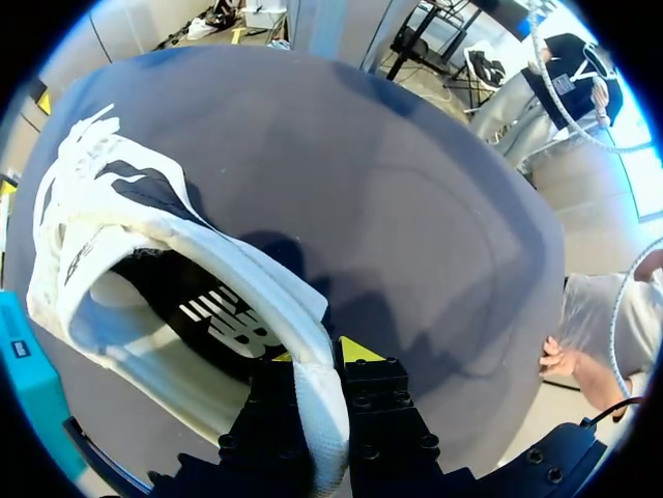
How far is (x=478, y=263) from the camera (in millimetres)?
239

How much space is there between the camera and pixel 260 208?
19.4cm

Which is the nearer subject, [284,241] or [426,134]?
[284,241]

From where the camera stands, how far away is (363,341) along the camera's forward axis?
0.198 meters

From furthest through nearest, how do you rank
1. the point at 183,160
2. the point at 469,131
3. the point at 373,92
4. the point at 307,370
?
the point at 469,131, the point at 373,92, the point at 183,160, the point at 307,370

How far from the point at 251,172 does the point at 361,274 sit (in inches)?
5.76

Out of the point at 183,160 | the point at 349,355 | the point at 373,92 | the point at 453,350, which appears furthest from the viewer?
the point at 373,92

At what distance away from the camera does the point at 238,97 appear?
202 millimetres

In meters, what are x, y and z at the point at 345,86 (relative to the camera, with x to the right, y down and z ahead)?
(0.021, -0.225, 0.231)

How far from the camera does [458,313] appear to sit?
224 millimetres

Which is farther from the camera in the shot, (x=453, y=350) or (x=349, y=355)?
(x=453, y=350)

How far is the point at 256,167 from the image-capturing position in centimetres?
19.7

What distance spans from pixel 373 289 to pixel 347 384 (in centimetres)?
13.8

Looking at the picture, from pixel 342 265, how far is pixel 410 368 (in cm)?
13.8

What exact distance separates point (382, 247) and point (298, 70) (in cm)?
26.6

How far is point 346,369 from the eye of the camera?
0.082m

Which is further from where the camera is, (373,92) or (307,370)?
(373,92)

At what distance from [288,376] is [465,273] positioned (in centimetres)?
23.9

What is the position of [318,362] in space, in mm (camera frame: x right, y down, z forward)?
(-4, 40, 74)

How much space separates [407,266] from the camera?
21.6 cm

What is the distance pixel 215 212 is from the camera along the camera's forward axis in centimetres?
18.5

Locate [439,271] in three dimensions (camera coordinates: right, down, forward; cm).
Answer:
(12.3, 1.9, 22.4)

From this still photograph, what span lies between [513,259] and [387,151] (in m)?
0.260
